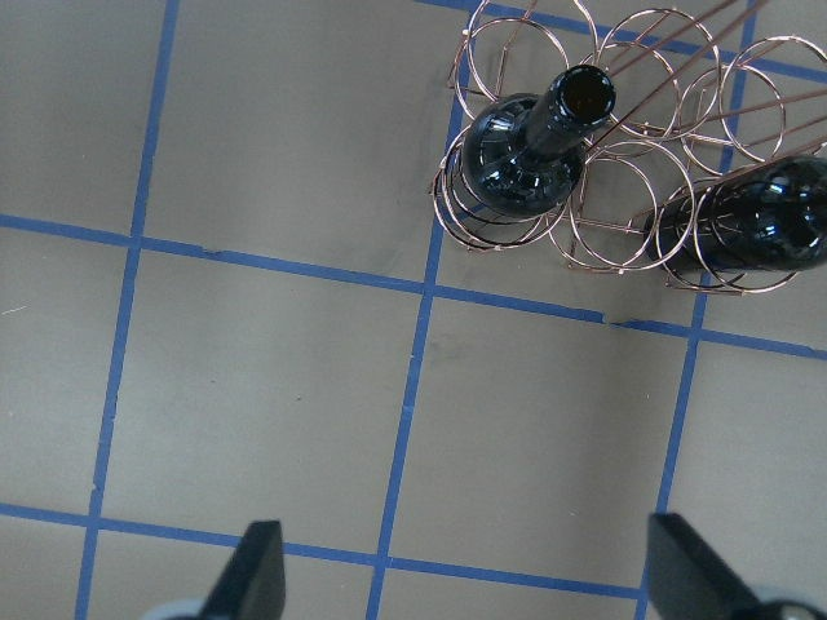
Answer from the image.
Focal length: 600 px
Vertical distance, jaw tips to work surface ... 35 cm
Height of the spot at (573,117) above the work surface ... 26 cm
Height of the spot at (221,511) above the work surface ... 0 cm
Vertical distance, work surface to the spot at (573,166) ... 18 cm
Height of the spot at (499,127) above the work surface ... 18 cm
